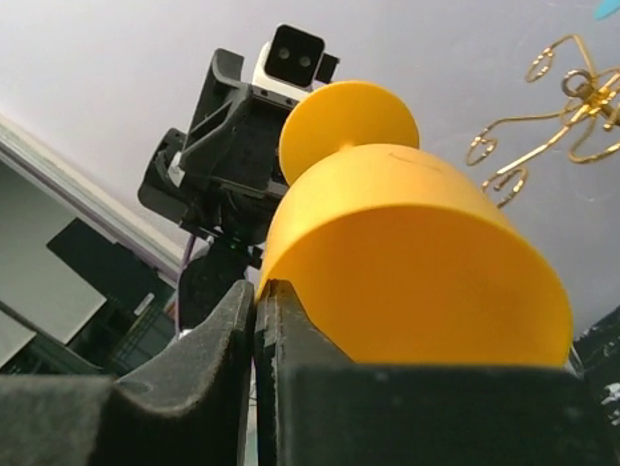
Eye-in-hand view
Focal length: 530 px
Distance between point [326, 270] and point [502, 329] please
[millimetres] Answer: 51 mm
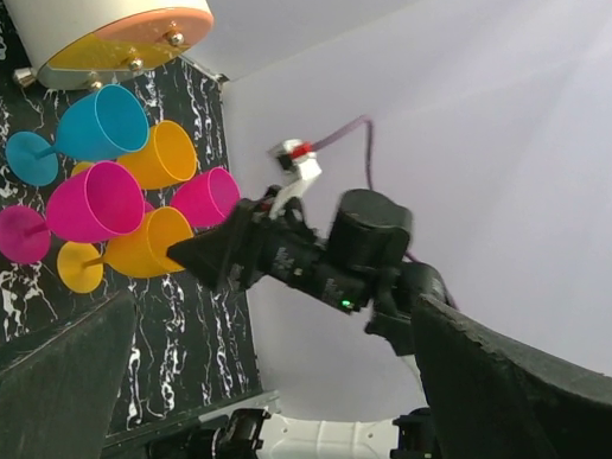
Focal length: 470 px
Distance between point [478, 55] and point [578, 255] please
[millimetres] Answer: 403 mm
